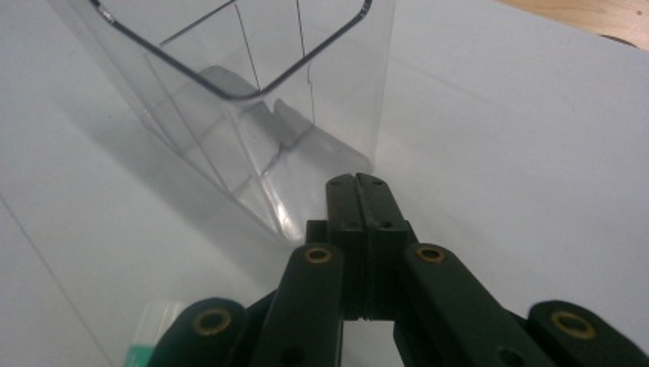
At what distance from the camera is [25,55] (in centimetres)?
23.2

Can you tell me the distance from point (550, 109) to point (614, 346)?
160mm

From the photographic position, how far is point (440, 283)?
2.46 inches

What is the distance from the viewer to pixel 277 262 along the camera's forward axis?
0.140 metres

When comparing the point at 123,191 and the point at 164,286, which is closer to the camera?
the point at 164,286

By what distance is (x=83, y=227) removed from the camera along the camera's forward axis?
15.5 cm

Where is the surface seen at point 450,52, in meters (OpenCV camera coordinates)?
(0.078, -0.081, 0.205)

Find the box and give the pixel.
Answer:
(253,92)

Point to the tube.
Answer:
(149, 344)

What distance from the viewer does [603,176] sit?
152mm

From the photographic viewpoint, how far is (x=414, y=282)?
0.065 metres

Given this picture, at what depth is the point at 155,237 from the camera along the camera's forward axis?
0.150 meters

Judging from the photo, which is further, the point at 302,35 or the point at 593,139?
the point at 302,35

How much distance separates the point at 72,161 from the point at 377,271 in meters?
0.181

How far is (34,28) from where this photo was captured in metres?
0.249

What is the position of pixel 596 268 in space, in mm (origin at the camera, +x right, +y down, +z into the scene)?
(107, 34, 130)

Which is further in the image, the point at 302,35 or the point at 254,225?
the point at 302,35

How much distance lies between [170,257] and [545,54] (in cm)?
23.5

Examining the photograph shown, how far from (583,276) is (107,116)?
249 millimetres
